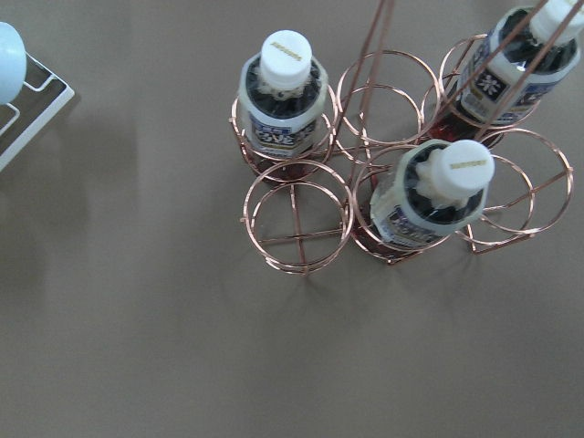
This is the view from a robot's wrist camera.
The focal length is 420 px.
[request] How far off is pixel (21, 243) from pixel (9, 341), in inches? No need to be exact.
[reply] 4 in
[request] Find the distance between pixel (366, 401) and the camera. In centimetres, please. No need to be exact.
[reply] 40 cm
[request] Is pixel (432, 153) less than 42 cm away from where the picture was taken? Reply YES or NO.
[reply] YES
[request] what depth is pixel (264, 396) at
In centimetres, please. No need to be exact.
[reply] 41 cm
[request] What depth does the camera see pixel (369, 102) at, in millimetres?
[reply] 472 mm
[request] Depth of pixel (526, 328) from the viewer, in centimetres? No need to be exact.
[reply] 41 cm
